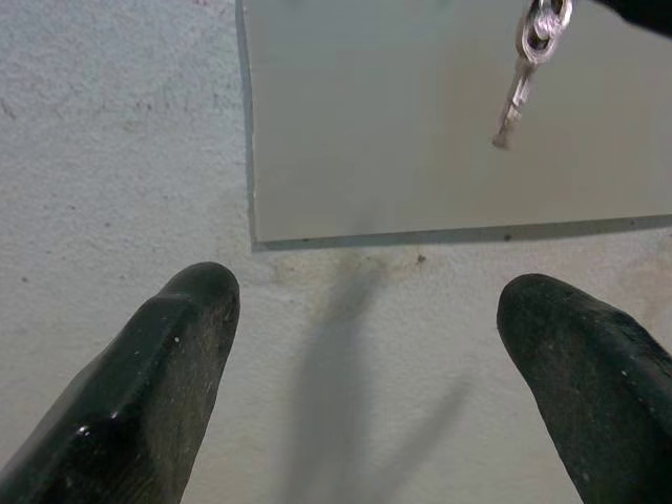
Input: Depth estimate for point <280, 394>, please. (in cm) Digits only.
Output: 25.8
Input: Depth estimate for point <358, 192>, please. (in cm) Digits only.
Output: 21.5
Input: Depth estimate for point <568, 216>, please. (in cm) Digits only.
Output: 24.3
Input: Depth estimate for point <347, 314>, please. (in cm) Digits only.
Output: 24.4
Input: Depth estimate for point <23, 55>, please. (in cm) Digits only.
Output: 16.8
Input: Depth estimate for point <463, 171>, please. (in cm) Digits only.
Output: 22.0
